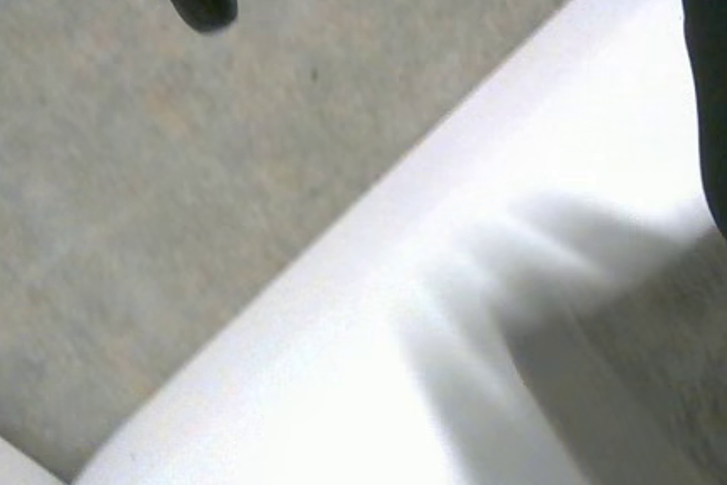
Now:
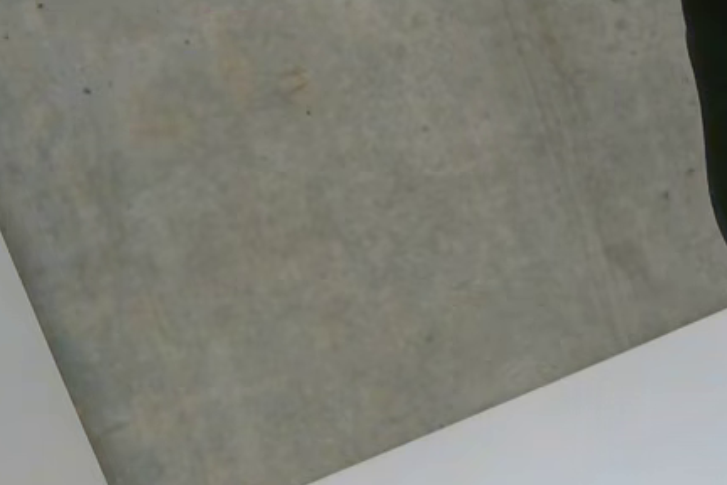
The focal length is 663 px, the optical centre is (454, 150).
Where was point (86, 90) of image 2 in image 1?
out of view
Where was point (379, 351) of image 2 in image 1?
[314, 191]
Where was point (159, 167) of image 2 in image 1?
out of view
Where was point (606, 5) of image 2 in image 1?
out of view
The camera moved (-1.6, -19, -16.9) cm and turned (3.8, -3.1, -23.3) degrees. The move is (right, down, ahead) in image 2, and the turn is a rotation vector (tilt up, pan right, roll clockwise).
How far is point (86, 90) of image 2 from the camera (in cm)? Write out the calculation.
In image 1: out of view, so can't triangulate
Estimated depth ≈ 65.5 cm
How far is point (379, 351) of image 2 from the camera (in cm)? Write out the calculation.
In image 1: (314, 191)
Lens distortion: small
With the camera's turn undone = (314, 191) rotated by (-3.8, 3.1, 23.3) degrees = (336, 182)
Parallax in y = 182 - 351 = -169 px
Pixels from centre = 182 - 150 = 32 px
Depth = (focal length * move down - pixels from centre * move ahead) / parallax = (663 * (-19) - 32 * (-16.9)) / (-169) = (-12597 - (-540.8)) / (-169) = -12056.2 / (-169) = 71.3 cm
